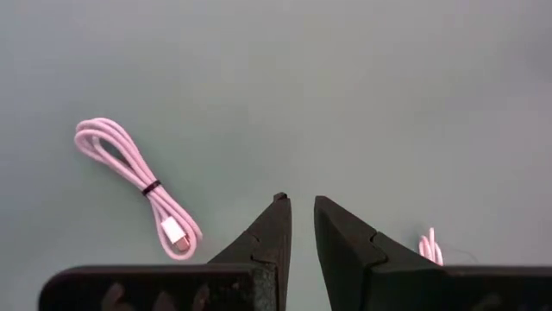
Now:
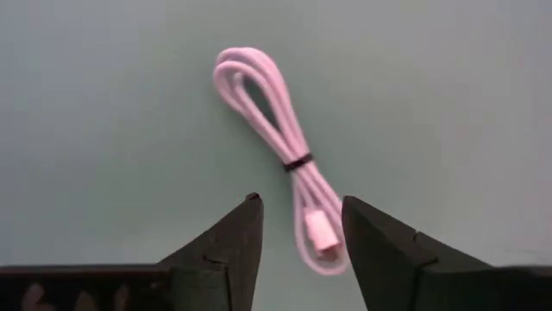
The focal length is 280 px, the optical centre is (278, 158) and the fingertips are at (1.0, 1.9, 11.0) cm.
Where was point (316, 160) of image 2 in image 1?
[163, 185]
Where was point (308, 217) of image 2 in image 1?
[163, 223]
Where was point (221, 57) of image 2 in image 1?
[78, 127]
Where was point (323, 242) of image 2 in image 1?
[174, 238]
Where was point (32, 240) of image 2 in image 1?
out of view
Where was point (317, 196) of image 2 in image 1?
[167, 208]
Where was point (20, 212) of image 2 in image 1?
out of view
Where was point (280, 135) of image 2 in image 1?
[133, 172]
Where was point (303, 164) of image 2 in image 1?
[153, 189]
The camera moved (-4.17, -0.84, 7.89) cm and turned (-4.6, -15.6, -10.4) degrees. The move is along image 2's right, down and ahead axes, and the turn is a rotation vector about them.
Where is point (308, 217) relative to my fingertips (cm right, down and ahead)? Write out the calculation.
Match in image 1: (163, 223)
Lens distortion: small
With the camera's turn undone = (163, 223) rotated by (4.6, 15.6, 10.4) degrees = (239, 183)
Disparity in x = 239 - 308 = -69 px
Pixels from centre = 239 - 278 = -39 px
Depth = (focal length × move right - pixels from centre × move ahead) / disparity = (280 × (-4.17) - (-39) × 7.89) / (-69) = (-1167.6 - (-307.71)) / (-69) = -859.89 / (-69) = 12.5 cm
Right of the camera = (x - centre x) × depth / focal length = (308 - 278) × 12.5 / 280 = 1.3 cm
Down from the camera = (y - centre y) × depth / focal length = (217 - 158) × 12.5 / 280 = 2.6 cm
Offset = (right, down, depth) - fingertips = (1.3, 2.6, 12.5) - (1.0, 1.9, 11.0) = (0.3, 0.7, 1.5) cm
Would the fingertips close on that exact spot? maybe
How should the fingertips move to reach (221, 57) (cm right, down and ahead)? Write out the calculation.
Match in image 1: (78, 127)
Lens distortion: small, but there's too little parallax to triangulate reliably
Depth ≈ 12.2 cm
Right of the camera = (x - centre x) × depth / focal length = (221 - 278) × 12.2 / 280 = -2.5 cm
Down from the camera = (y - centre y) × depth / focal length = (57 - 158) × 12.2 / 280 = -4.4 cm
Offset = (right, down, depth) - fingertips = (-2.5, -4.4, 12.2) - (1.0, 1.9, 11.0) = (-3.5, -6.3, 1.2) cm
Would the fingertips close on that exact spot? no
